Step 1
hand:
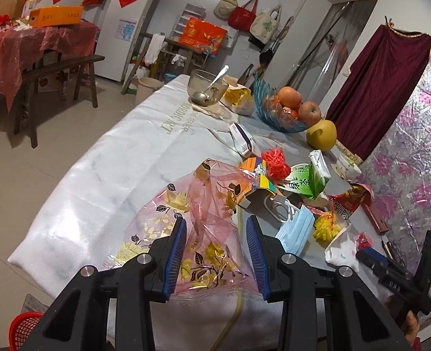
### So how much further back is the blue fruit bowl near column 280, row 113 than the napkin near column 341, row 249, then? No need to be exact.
31 cm more distance.

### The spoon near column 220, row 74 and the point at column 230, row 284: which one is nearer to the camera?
The point at column 230, row 284 is in front.

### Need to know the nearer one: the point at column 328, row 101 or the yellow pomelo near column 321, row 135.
The yellow pomelo near column 321, row 135 is closer to the camera.

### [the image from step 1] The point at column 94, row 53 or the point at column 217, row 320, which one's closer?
It looks like the point at column 217, row 320 is nearer.

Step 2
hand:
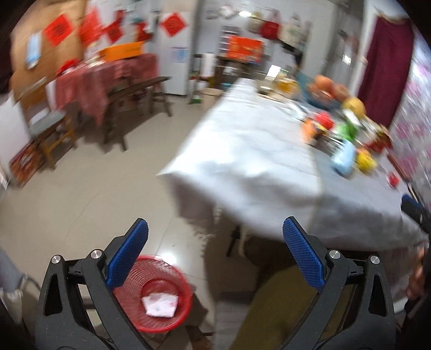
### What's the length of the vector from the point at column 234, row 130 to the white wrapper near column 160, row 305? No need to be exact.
roughly 51 cm

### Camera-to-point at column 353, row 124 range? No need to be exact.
27 cm, roughly.

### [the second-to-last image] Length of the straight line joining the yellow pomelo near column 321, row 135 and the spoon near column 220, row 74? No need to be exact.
Approximately 43 cm.

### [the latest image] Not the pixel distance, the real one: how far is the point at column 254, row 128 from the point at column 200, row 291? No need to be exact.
Somewhere around 76 cm.

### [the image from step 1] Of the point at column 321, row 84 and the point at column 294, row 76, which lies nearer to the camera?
The point at column 321, row 84 is closer.

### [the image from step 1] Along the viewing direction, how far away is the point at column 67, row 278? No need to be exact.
About 10 cm from the camera.

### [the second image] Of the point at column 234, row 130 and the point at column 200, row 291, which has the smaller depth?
The point at column 234, row 130 is closest.

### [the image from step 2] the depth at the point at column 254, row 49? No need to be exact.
It's 166 cm away.

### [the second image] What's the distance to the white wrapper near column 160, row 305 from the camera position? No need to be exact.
Close to 35 cm.

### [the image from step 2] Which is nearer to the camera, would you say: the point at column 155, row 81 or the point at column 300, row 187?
The point at column 300, row 187 sits closer.

